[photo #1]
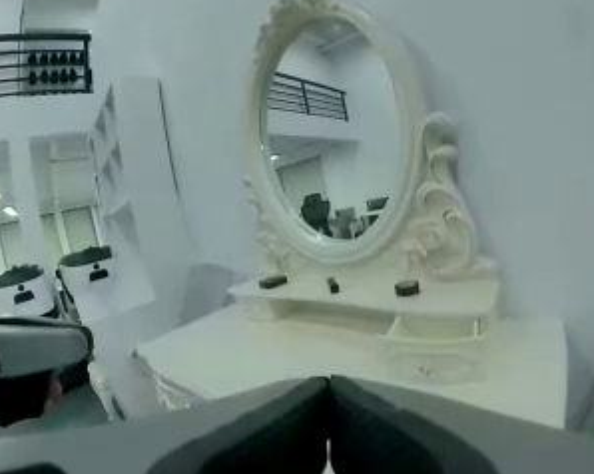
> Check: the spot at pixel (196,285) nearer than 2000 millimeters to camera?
yes
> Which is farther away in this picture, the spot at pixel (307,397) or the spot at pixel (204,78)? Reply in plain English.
The spot at pixel (204,78), it's more distant.
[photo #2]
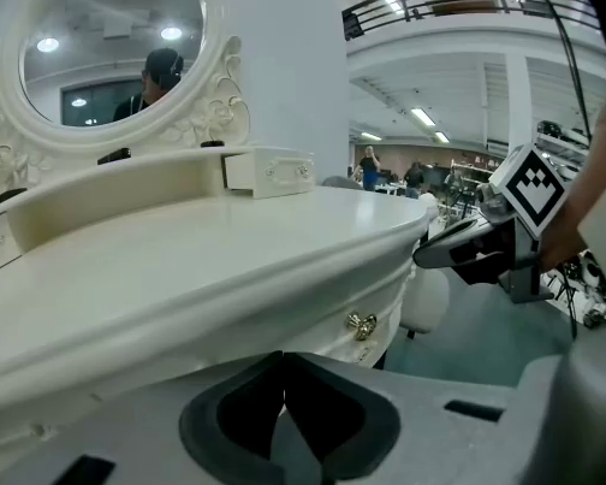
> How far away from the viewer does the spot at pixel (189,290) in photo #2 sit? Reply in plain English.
About 61 millimeters from the camera.
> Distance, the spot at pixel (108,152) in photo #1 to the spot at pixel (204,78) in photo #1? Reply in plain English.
It comes to 870 millimeters.
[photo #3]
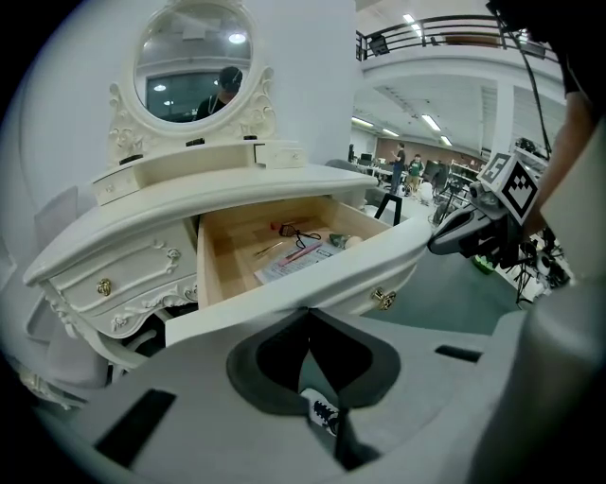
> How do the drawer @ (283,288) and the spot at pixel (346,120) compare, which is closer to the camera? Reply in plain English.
The drawer @ (283,288) is closest.
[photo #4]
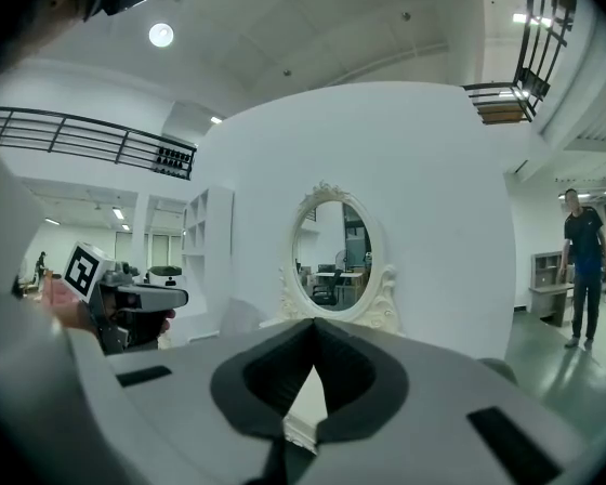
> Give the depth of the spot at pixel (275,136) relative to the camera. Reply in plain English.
The camera is 1177 millimeters from the spot at pixel (275,136).
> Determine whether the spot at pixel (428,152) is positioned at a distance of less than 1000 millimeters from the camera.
yes
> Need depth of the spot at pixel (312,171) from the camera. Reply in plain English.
Looks like 903 millimeters.
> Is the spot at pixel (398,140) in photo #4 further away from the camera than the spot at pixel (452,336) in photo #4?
yes
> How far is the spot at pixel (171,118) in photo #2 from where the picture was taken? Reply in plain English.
The depth is 300 millimeters.
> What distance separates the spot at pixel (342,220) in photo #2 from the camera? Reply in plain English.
160 millimeters or so.
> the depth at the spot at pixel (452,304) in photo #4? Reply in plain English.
That's 464 millimeters.
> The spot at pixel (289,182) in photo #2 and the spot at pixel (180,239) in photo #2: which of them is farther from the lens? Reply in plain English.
The farther one is the spot at pixel (289,182) in photo #2.
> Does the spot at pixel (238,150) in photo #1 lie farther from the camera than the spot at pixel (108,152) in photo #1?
no
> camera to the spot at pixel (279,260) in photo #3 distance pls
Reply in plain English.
I'd estimate 277 millimeters.
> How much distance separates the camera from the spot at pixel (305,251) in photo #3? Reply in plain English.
Maybe 298 millimeters.
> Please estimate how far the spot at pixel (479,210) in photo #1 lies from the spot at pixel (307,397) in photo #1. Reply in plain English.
Close to 553 millimeters.
